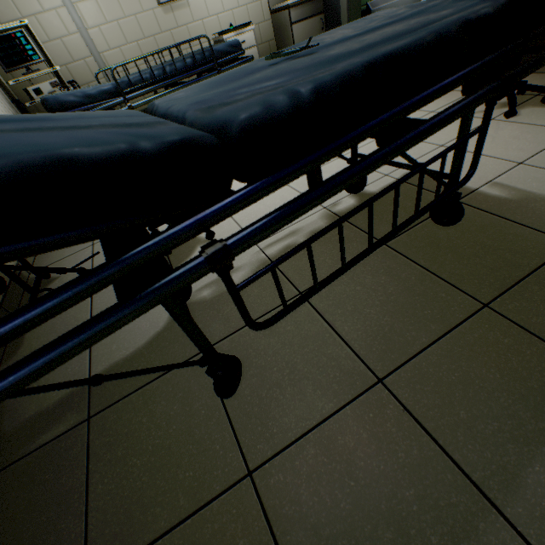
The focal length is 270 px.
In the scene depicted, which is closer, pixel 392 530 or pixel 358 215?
pixel 392 530

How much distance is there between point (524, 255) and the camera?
1.12m

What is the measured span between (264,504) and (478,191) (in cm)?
173

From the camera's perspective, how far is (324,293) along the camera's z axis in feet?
4.05

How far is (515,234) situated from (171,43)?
4938 mm

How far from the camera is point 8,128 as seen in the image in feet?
1.84

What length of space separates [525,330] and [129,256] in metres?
1.20

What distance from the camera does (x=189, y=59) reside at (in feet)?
8.80

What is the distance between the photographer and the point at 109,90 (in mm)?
2420

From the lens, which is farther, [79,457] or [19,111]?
[19,111]

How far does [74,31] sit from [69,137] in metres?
4.72

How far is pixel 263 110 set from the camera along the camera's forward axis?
0.52 m

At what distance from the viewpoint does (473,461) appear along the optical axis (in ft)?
2.35

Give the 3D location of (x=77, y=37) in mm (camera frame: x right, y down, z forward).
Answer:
(-2527, -3047, 3539)

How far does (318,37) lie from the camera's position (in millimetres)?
1153

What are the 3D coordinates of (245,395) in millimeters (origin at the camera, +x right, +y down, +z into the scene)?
(-97, 447, 989)

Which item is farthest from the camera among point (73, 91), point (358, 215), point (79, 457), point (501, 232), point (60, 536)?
point (73, 91)

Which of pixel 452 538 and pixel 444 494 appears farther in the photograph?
pixel 444 494

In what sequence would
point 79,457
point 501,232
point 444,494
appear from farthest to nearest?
point 501,232
point 79,457
point 444,494

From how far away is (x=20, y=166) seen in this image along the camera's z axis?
36 cm

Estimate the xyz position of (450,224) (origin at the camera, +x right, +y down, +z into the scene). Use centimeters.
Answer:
(86, -23, 131)

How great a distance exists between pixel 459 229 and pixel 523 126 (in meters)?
1.23

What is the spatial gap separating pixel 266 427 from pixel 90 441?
67 cm
